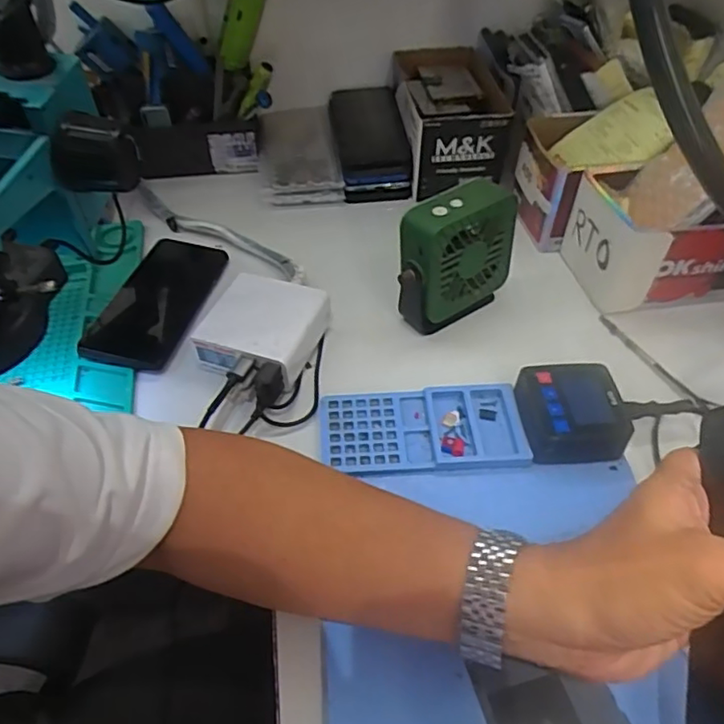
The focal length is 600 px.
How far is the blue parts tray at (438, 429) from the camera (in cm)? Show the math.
Endpoints: (319, 438), (522, 425)
True size ≈ 15.2 cm
Size in pixels = √((522 − 319)² + (438 − 425)²) = 203 px
Depth = focal length × true size / size in pixels = 600 × 15.2 / 203 = 44.9 cm
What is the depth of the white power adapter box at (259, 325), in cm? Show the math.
Endpoints: (208, 312), (316, 346)
True size ≈ 9.4 cm
Size in pixels = √((316 − 208)² + (346 − 312)²) = 113 px
Depth = focal length × true size / size in pixels = 600 × 9.4 / 113 = 49.9 cm
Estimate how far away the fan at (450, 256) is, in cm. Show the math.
Endpoints: (456, 186), (456, 321)
True size ≈ 11.6 cm
Size in pixels = 321 − 186 = 135 px
Depth = focal length × true size / size in pixels = 600 × 11.6 / 135 = 51.6 cm
